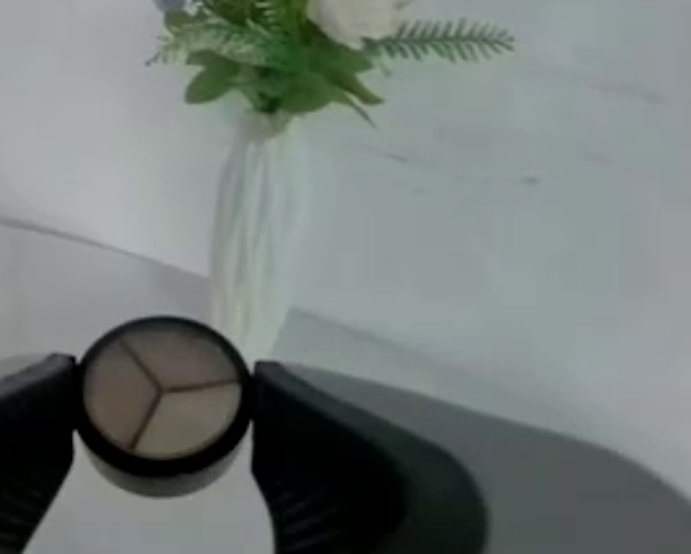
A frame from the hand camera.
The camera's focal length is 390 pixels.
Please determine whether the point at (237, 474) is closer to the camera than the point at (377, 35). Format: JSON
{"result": false}
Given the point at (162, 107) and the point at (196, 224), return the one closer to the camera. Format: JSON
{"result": "point at (162, 107)"}
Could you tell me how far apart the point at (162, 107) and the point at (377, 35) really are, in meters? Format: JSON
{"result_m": 0.274}
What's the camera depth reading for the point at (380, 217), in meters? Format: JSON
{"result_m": 0.368}
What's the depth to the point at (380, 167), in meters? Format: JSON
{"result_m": 0.347}
